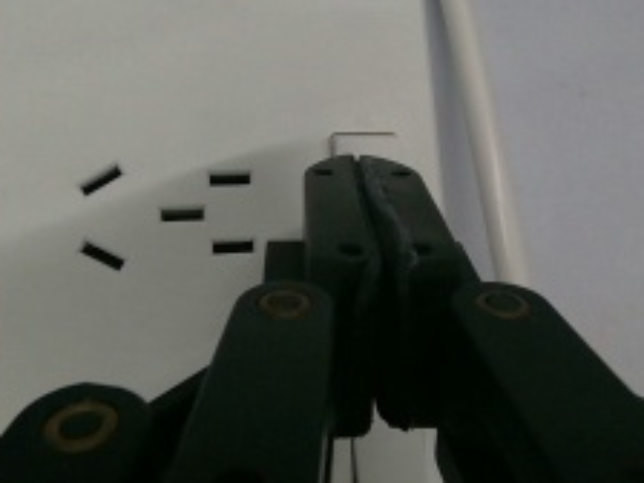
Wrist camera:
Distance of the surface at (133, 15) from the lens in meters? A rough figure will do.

The depth is 0.12 m.

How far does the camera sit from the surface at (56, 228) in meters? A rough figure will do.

Its depth is about 0.11 m.

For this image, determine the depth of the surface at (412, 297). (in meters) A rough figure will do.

0.08 m from the camera.

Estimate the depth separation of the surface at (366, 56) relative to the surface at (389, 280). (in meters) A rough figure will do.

The surface at (366, 56) is 0.04 m farther back.

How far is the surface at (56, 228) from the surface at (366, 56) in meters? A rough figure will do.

They're about 0.07 m apart.

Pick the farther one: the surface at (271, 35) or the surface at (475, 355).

The surface at (271, 35) is the more distant one.

